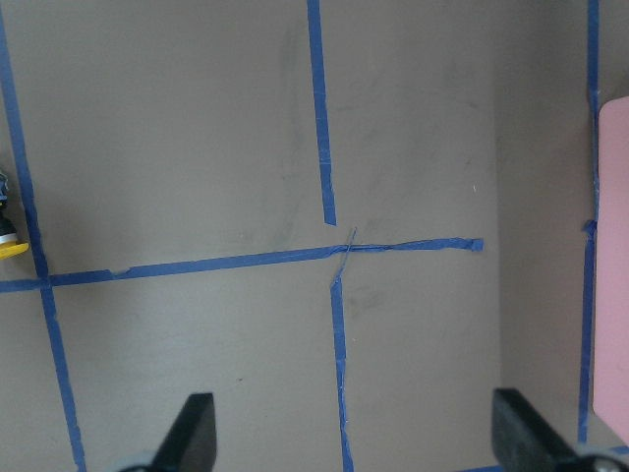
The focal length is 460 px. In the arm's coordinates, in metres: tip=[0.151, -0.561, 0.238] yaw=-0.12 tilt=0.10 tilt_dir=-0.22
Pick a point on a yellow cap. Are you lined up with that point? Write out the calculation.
Yellow cap: at (12, 248)
Where the gripper would land: (305, 273)
Gap right in the picture ≈ -0.225 m
Gap up in the picture ≈ 0.034 m
Picture right, in the arm's axes = (cos(yaw), sin(yaw)) = (cos(-0.12), sin(-0.12)) = (0.993, -0.120)
Picture up, in the arm's axes = (-sin(yaw), cos(yaw)) = (0.120, 0.993)
Move = gap right × picture right + gap up × picture up = -0.225 × (0.993, -0.120) + 0.034 × (0.120, 0.993) = (-0.219, 0.061) m
Goal = tip + move = (0.151, -0.561) + (-0.219, 0.061) = (-0.068, -0.500) m
Length of the move = √((-0.219)² + 0.061²) = 0.227 m
Lined up (within 0.02 m)? 0.227 ≥ 0.02, so no
